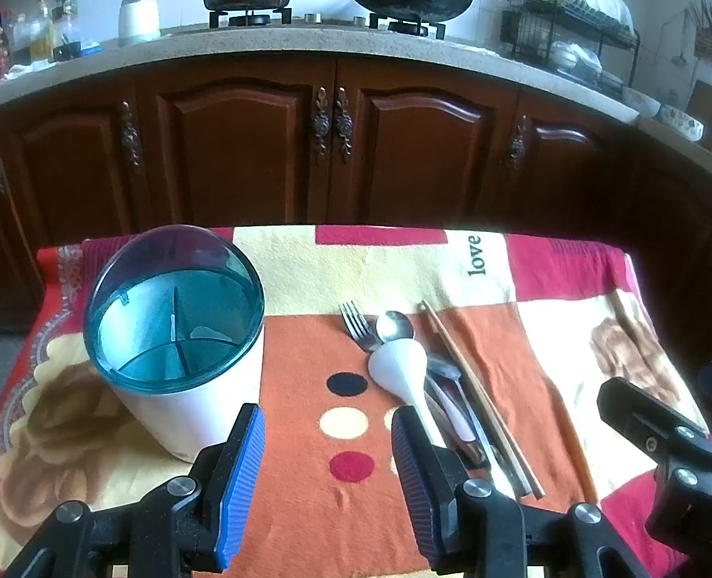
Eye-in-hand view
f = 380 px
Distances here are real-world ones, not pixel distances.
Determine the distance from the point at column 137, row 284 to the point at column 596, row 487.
It comes to 42.1 centimetres.
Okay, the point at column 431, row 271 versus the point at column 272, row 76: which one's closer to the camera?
It's the point at column 431, row 271.
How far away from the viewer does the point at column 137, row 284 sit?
Maybe 24.9 centimetres.
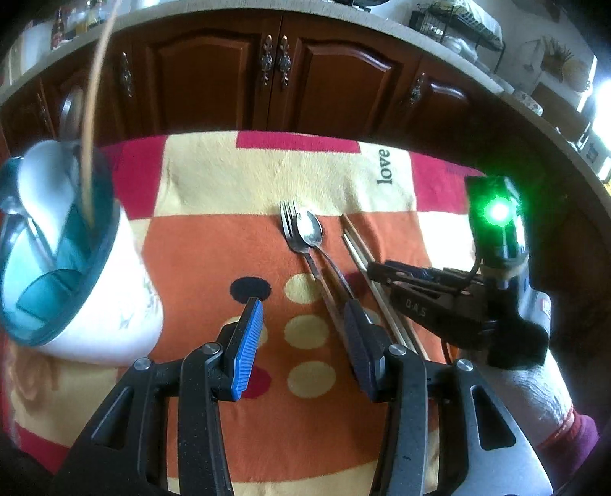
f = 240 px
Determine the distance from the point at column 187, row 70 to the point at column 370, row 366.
It comes to 69.7 centimetres.
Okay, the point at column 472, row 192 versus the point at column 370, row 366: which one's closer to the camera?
It's the point at column 370, row 366.
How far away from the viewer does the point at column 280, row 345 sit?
Maybe 18.4 centimetres.
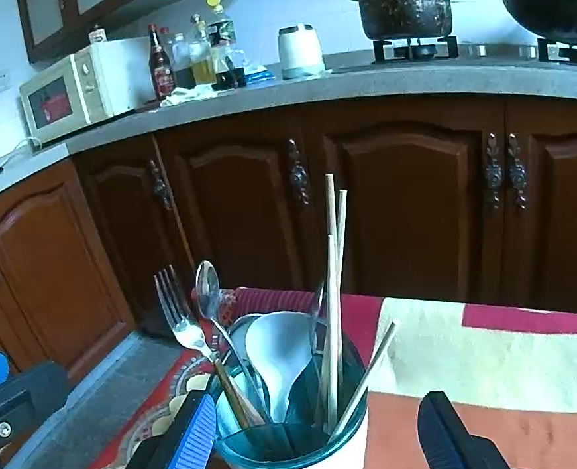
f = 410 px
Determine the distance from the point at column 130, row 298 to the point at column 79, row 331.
It comes to 23.1 centimetres.
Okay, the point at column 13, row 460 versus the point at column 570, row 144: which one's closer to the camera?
It's the point at column 570, row 144.
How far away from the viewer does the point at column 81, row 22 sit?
Maybe 125.7 centimetres.
